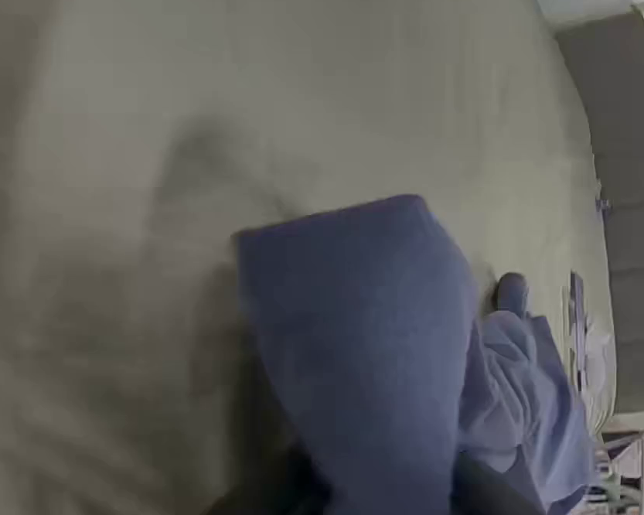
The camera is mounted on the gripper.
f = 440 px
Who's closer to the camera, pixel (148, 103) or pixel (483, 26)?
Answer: Pixel (148, 103) is in front.
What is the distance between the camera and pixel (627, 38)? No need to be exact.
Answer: It's 94 cm away.
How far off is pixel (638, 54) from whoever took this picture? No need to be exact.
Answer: 91 cm, roughly.
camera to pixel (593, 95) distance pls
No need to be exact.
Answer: 98 cm.
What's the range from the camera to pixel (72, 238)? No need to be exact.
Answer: Around 8 cm.
